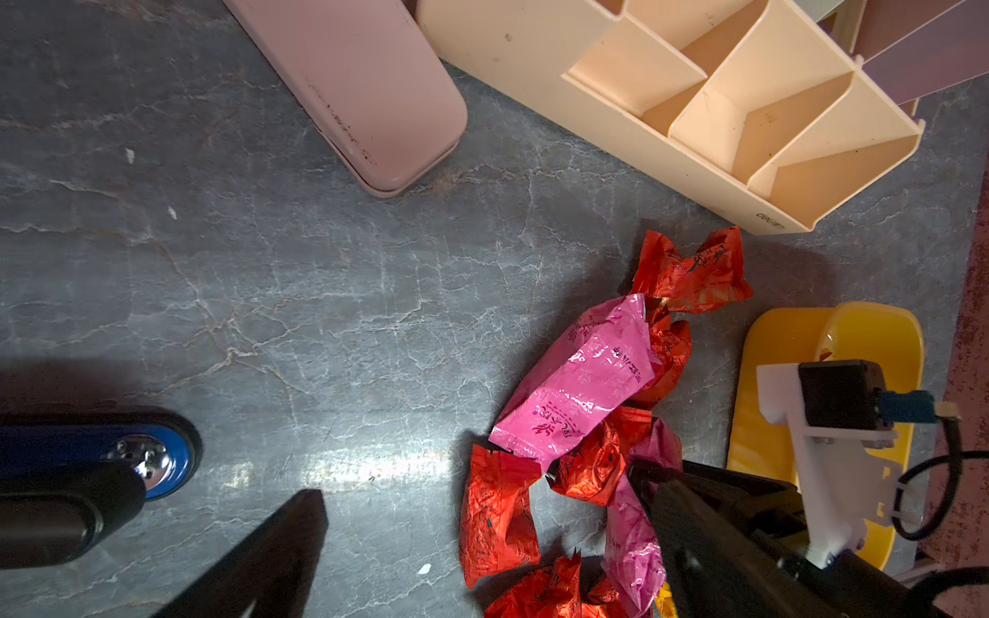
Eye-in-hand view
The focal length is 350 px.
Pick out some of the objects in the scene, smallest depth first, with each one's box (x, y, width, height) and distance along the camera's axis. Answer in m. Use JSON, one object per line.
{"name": "pink pencil case", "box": [225, 0, 242, 197], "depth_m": 0.174}
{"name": "pink candy packet", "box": [489, 294, 165, 179], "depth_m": 0.216}
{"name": "red candy packet", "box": [459, 445, 83, 143], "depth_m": 0.217}
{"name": "red candy packet", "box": [550, 406, 103, 100], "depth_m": 0.233}
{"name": "red candy packet", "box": [629, 308, 63, 101], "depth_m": 0.248}
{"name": "red candy packet", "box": [631, 226, 122, 88], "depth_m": 0.258}
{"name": "beige plastic desk organizer", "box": [417, 0, 507, 234], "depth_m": 0.259}

